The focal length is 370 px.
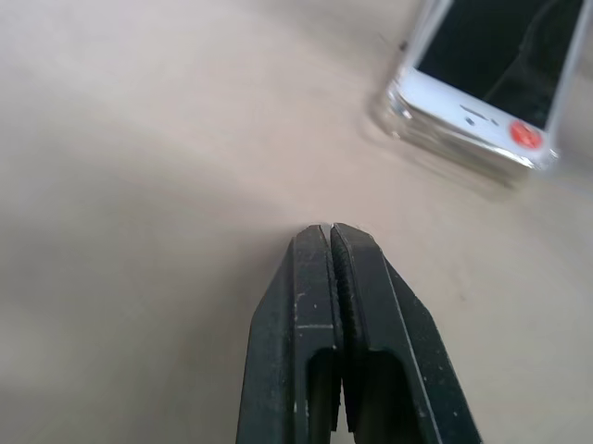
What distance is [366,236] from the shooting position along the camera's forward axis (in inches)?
3.72

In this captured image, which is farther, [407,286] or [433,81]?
[433,81]

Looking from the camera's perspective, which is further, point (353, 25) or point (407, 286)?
point (353, 25)

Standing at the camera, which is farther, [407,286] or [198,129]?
[198,129]

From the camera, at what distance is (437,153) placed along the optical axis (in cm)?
11.7

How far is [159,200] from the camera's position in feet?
0.344

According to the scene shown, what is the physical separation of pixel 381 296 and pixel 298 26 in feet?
0.362

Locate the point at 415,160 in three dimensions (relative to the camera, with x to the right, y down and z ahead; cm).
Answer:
(4.0, -2.2, 12.4)

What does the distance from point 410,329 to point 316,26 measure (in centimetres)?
11.1

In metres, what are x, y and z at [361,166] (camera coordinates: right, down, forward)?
(0.022, -0.019, 0.126)

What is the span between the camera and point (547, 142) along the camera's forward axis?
0.121m

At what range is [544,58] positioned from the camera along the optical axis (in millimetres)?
135

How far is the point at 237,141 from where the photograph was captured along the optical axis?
117 mm

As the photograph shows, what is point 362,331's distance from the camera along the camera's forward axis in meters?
0.059

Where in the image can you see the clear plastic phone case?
[403,118]

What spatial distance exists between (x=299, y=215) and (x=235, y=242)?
2.1cm

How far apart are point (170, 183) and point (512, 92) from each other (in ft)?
0.393

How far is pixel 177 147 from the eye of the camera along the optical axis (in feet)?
0.368
